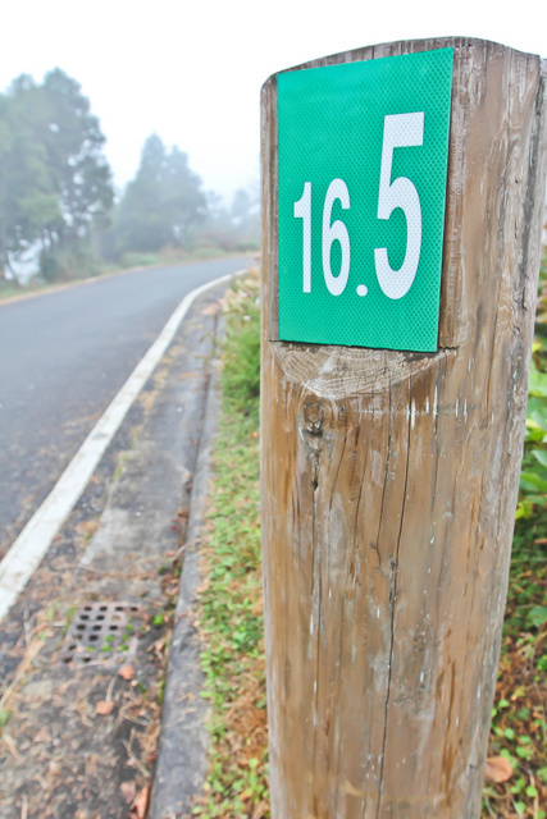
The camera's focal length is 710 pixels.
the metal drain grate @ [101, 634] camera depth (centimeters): 280
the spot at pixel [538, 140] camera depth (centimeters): 131
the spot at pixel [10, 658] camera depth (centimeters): 268
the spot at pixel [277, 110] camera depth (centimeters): 137
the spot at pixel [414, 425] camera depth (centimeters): 134
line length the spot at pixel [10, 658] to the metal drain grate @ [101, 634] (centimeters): 34
